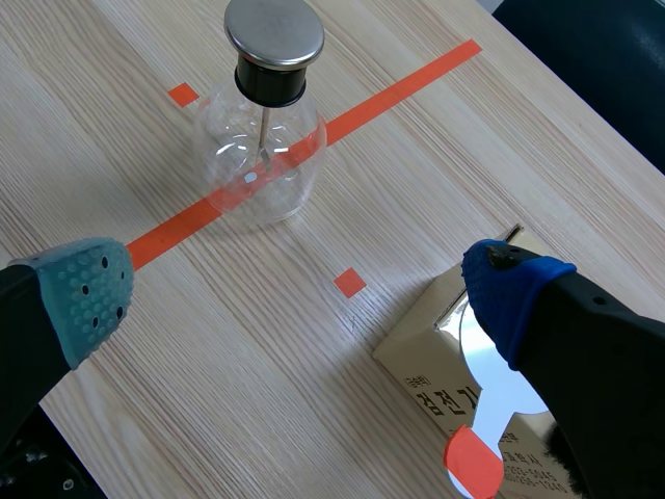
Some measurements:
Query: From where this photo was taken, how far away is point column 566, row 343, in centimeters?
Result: Measured from the camera, point column 566, row 343 is 7.8 centimeters away.
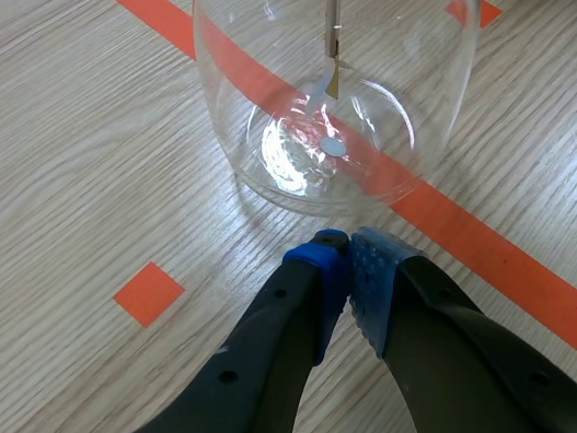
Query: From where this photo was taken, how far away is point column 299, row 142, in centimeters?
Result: Measured from the camera, point column 299, row 142 is 19.2 centimeters away.
